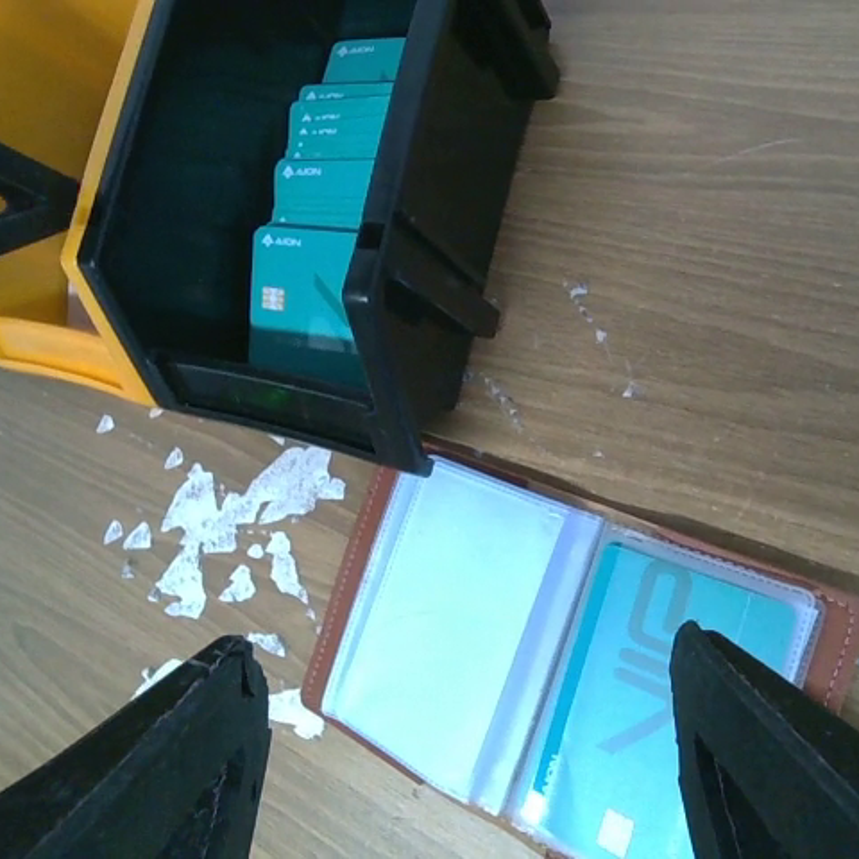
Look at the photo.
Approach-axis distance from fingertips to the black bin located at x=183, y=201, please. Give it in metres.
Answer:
To be level with the black bin located at x=183, y=201, the gripper must still advance 0.190 metres.
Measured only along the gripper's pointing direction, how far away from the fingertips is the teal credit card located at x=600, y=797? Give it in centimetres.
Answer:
The teal credit card located at x=600, y=797 lies ahead of the gripper tips, along the gripper axis, by 5.9 centimetres.
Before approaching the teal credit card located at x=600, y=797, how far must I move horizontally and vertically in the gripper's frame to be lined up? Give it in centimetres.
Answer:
The in-plane displacement from the gripper axis to the teal credit card located at x=600, y=797 amounts to 3.7 centimetres to the right and 10.6 centimetres down.
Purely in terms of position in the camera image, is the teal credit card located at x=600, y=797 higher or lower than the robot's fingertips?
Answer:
The teal credit card located at x=600, y=797 is lower in the camera image.
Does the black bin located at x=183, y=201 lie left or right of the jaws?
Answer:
In the photo, the black bin located at x=183, y=201 is found to the left of the gripper.
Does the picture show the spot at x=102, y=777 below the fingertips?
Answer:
Yes.
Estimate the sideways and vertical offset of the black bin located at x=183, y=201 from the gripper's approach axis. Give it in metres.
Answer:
The alignment correction needed for the black bin located at x=183, y=201 in the gripper's own frame is 0.102 metres to the left and 0.036 metres up.
